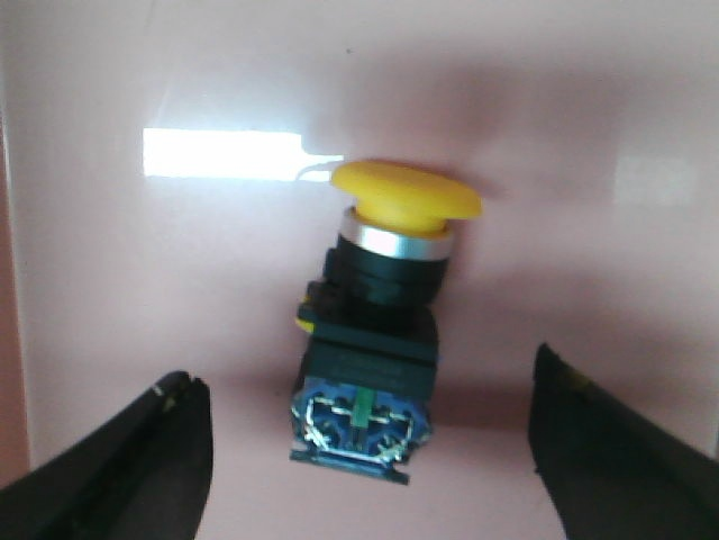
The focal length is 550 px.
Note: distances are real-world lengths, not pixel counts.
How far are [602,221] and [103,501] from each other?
14.4 cm

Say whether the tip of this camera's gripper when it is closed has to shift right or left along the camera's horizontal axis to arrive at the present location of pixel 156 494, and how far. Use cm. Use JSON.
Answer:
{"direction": "left", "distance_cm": 3.6}

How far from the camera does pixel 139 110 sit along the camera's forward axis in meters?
0.16

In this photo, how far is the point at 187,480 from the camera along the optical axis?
10.4cm

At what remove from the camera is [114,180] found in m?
0.16

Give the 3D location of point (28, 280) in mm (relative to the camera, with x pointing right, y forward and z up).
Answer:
(-99, 169, -7)

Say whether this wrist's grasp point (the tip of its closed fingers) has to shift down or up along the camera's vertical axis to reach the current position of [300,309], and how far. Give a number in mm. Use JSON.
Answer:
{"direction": "up", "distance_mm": 18}

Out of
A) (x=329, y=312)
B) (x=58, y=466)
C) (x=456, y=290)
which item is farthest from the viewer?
(x=456, y=290)

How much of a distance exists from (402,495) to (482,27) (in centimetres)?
14.5

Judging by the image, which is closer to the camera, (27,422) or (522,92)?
(522,92)

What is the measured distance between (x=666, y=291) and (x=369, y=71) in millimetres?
109

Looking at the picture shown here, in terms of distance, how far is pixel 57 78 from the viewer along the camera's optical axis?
6.19 inches

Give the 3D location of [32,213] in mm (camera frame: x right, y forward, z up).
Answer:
(-96, 165, 13)

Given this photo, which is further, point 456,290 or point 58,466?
point 456,290

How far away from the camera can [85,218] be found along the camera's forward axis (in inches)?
6.50

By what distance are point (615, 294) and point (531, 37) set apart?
0.08 m

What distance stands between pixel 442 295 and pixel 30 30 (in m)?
0.14

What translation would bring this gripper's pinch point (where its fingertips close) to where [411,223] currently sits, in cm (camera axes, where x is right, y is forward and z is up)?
(1.0, 1.6, 4.0)

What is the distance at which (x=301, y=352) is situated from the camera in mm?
172

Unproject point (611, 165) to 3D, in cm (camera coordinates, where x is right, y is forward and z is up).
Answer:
(7.3, 15.9, 2.6)

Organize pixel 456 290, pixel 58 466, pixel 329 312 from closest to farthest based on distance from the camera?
pixel 58 466, pixel 329 312, pixel 456 290

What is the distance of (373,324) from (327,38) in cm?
7.9

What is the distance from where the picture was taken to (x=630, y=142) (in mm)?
158

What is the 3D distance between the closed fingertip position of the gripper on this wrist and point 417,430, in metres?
0.03

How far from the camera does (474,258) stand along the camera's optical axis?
165mm

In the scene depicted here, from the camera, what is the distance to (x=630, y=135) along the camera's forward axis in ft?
0.52

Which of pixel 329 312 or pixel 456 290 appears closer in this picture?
pixel 329 312
